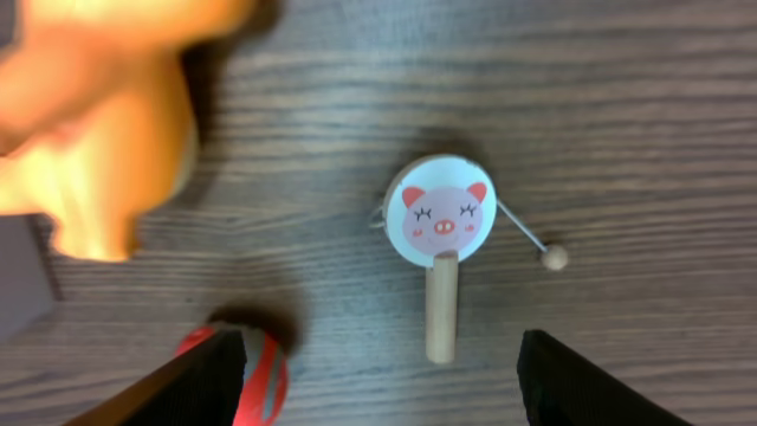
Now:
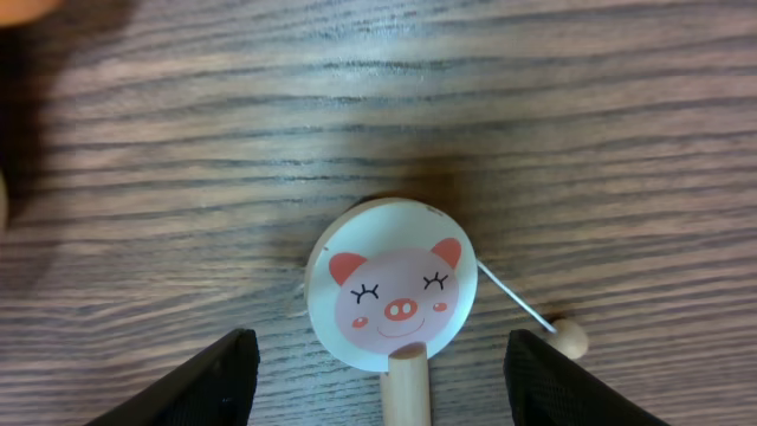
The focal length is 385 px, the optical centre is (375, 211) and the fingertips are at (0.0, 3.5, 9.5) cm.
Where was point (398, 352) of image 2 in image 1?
[440, 254]
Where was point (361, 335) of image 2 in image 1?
[417, 241]
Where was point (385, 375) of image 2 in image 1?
[430, 270]
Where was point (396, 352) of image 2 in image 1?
[439, 254]
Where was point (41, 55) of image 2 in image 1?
[216, 47]
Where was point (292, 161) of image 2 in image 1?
[376, 126]
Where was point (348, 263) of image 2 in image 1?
[413, 194]
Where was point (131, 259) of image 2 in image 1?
[263, 187]
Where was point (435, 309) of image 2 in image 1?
[466, 229]
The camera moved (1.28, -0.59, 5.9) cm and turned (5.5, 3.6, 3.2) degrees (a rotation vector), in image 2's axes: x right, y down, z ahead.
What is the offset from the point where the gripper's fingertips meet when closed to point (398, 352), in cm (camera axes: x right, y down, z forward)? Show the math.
Match in image 1: (440, 254)
Lens distortion: small
Corrected for the turn = (440, 254) rotated by (-5.5, -3.6, -3.2) degrees = (419, 288)
Disparity in y = 288 − 352 = -64 px
Pixels from centre = 288 − 211 = 77 px
Depth = (focal length × move down − pixels from centre × move ahead) / disparity = (385 × (-0.59) − 77 × 5.9) / (-64) = (-227.15 − 454.3) / (-64) = -681.45 / (-64) = 10.6 cm
Right of the camera = (x − centre x) × depth / focal length = (398 − 375) × 10.6 / 385 = 0.6 cm
Down from the camera = (y − centre y) × depth / focal length = (352 − 211) × 10.6 / 385 = 3.9 cm
Offset = (right, down, depth) − fingertips = (0.6, 3.9, 10.6) − (0.0, 3.5, 9.5) = (0.6, 0.4, 1.1) cm
Between the fingers? maybe
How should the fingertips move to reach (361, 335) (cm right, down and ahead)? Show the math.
Match in image 1: (417, 241)
Lens distortion: small
Corrected for the turn = (417, 241) rotated by (-5.5, -3.6, -3.2) degrees = (396, 277)
Disparity in y = 277 − 335 = -58 px
Pixels from centre = 277 − 211 = 66 px
Depth = (focal length × move down − pixels from centre × move ahead) / disparity = (385 × (-0.59) − 66 × 5.9) / (-58) = (-227.15 − 389.4) / (-58) = -616.55 / (-58) = 10.6 cm
Right of the camera = (x − centre x) × depth / focal length = (361 − 375) × 10.6 / 385 = -0.4 cm
Down from the camera = (y − centre y) × depth / focal length = (335 − 211) × 10.6 / 385 = 3.4 cm
Offset = (right, down, depth) − fingertips = (-0.4, 3.4, 10.6) − (0.0, 3.5, 9.5) = (-0.4, -0.1, 1.1) cm
Between the fingers? maybe
